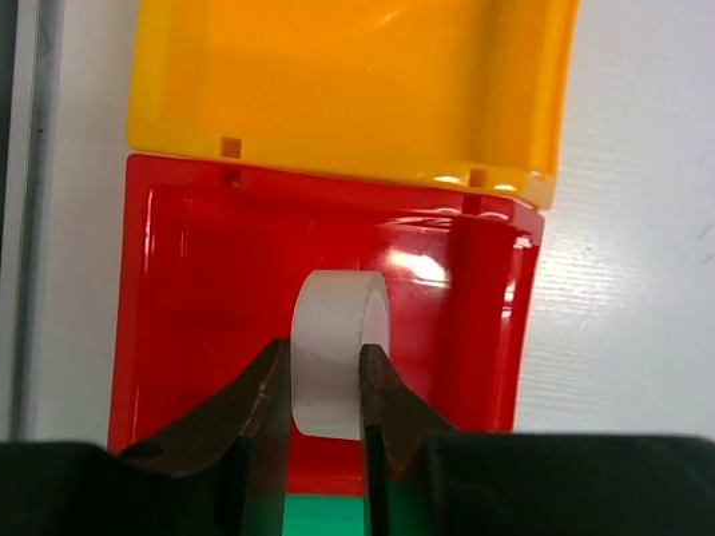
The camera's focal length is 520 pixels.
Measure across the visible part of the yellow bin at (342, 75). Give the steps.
True size ≈ 17.7 cm
Edge pixels: (137, 27), (564, 88)
Apparent size = sqrt((564 - 137)^2 + (88 - 27)^2) = 431 px
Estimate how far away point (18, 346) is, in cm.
25.2
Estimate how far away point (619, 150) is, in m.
0.268
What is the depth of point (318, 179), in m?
0.197
